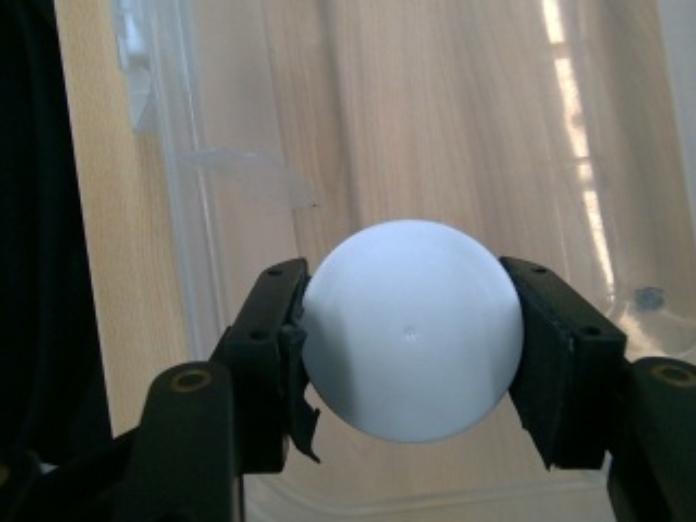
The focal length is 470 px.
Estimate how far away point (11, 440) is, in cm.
23.3
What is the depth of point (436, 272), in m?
0.09
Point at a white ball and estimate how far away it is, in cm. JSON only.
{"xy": [412, 320], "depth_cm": 8.5}
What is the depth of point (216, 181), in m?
0.22
